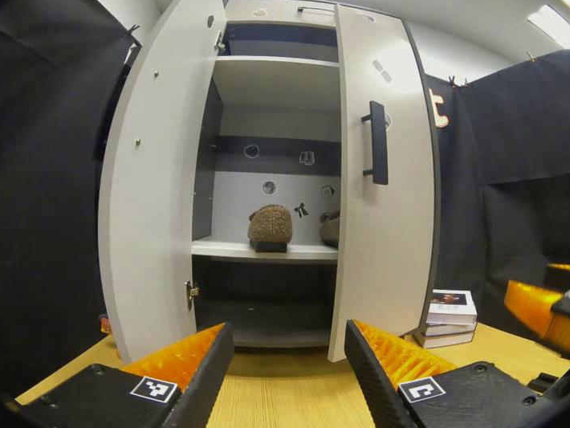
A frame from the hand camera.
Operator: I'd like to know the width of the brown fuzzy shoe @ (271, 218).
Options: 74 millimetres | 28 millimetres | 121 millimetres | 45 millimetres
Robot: 74 millimetres
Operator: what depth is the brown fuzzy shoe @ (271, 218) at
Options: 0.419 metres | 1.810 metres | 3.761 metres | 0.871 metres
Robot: 0.419 metres
